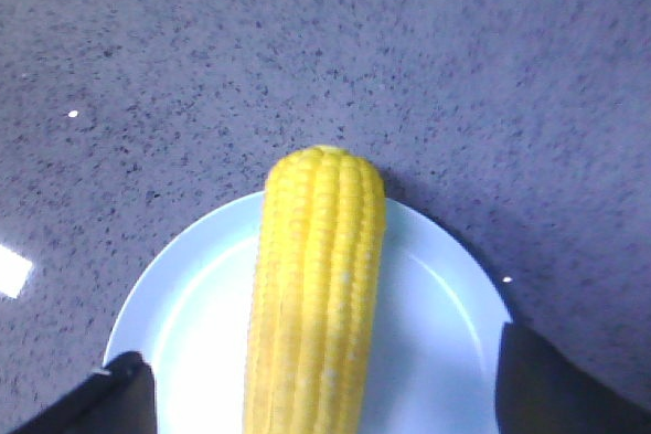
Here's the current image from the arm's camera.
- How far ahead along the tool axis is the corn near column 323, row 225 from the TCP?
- Around 9 cm.
